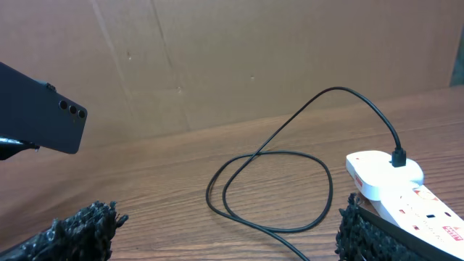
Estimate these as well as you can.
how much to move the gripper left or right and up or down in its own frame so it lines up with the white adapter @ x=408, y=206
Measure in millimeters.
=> 205 millimeters right and 121 millimeters down
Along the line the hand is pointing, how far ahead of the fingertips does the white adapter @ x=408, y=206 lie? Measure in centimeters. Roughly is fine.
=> 14 centimeters
